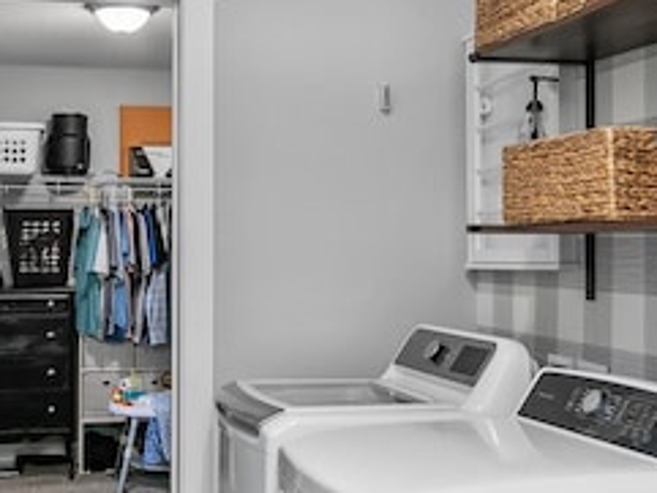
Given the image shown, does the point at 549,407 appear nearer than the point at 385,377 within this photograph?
Yes

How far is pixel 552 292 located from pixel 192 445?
1.03m

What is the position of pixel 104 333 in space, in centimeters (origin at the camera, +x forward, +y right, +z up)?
(560, -124, -48)

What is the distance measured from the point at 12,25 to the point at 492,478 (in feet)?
13.2

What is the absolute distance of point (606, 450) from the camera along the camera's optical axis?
6.34 feet

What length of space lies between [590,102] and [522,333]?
635 mm

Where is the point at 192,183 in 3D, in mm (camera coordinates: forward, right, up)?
(2741, -369, 168)

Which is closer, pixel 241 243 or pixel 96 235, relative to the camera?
pixel 241 243

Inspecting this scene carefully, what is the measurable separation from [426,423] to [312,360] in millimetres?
723

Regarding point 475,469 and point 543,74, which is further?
point 543,74

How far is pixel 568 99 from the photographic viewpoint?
2654mm

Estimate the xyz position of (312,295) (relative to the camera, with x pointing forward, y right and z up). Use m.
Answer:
(2.87, -0.05, -0.14)

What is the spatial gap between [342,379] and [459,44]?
1020 millimetres

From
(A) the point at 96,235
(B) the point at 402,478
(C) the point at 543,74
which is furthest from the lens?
(A) the point at 96,235

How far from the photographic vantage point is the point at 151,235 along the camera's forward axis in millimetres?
5598

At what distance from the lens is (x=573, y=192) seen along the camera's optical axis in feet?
6.41

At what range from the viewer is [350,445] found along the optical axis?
198 cm

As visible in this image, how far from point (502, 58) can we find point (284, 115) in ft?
2.08

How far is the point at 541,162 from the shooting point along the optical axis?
2.12m

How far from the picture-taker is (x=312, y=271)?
9.41ft

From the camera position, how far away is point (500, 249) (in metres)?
2.75

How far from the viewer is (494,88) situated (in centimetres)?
279

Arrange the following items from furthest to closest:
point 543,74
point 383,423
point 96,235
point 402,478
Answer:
point 96,235, point 543,74, point 383,423, point 402,478
